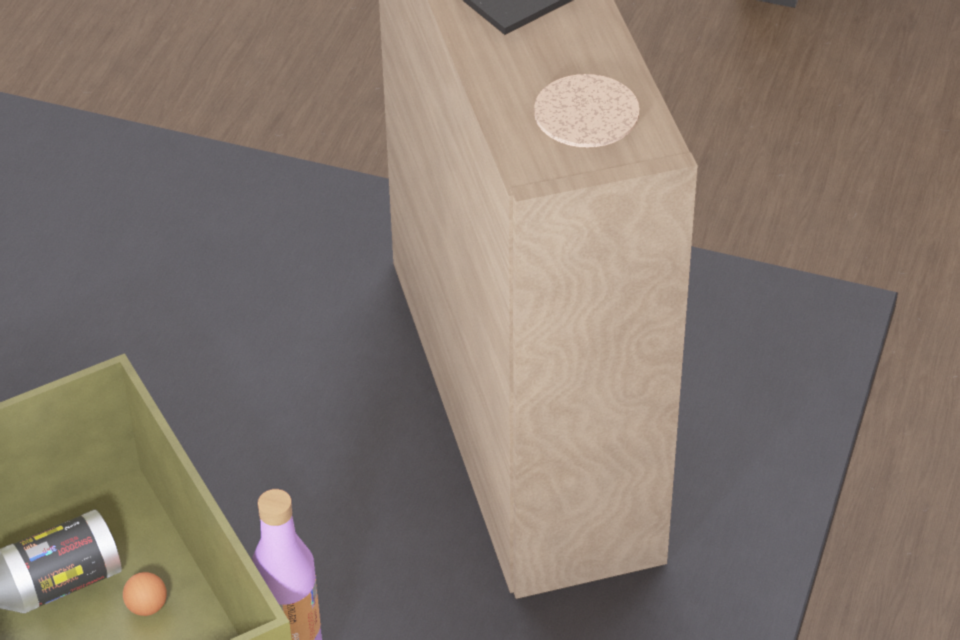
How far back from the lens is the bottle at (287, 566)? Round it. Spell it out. two hundred sixteen centimetres
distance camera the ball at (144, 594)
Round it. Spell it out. two hundred twenty-eight centimetres
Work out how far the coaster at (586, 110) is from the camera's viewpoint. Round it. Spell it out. two hundred centimetres
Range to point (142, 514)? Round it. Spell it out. two hundred forty centimetres
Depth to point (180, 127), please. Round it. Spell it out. four hundred five centimetres
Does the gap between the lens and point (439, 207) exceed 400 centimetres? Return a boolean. false
